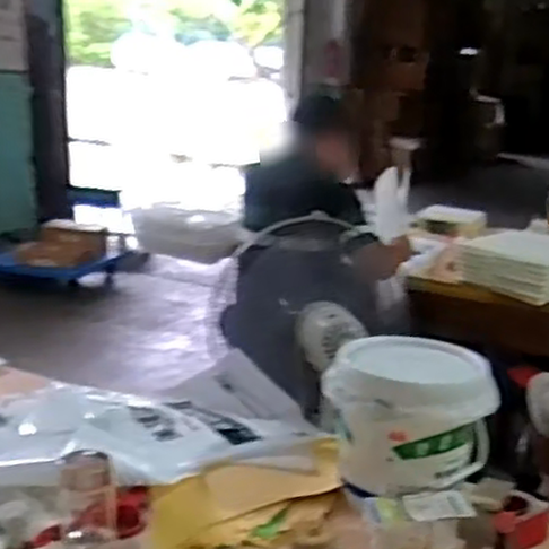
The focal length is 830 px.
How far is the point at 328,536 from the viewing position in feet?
3.987

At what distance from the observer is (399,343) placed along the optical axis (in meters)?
1.374

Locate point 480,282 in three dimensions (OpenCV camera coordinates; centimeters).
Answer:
(70.7, 2.6, 281.6)

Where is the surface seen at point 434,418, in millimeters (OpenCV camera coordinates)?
(244, 220, 1244)

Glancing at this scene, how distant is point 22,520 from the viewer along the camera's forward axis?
1226mm

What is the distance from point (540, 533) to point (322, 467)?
426 mm

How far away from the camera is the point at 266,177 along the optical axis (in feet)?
8.314

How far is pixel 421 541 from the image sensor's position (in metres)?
1.226

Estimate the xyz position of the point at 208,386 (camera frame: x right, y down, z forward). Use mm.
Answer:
(-137, 240, 1785)

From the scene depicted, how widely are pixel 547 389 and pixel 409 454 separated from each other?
3.947 feet

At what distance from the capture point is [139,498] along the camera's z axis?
1282 millimetres

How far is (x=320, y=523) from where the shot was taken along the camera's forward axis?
126.3cm

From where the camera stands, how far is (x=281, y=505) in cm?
131.6

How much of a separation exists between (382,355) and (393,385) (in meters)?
0.083

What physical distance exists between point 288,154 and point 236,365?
3.058 ft

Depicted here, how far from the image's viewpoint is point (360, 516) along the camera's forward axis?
123.3 cm

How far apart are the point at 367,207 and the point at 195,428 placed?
4.716 ft

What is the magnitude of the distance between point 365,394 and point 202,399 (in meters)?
0.584
